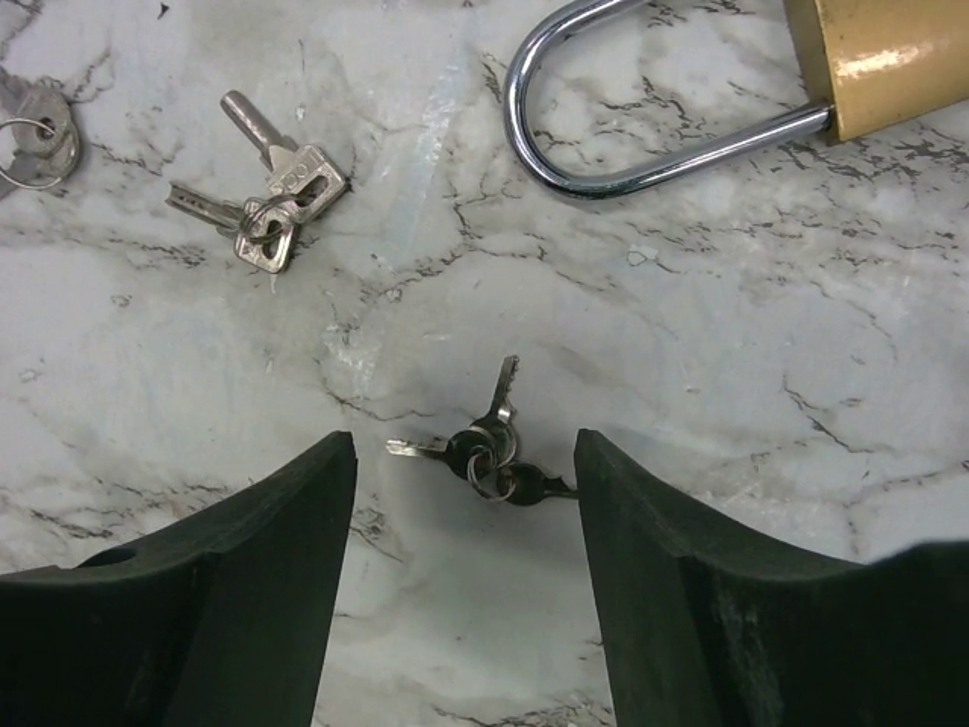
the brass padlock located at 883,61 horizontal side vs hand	right
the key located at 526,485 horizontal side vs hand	right
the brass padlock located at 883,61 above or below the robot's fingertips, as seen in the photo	above
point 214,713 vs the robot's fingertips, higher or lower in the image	lower
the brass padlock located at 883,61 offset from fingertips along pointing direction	1.8 inches
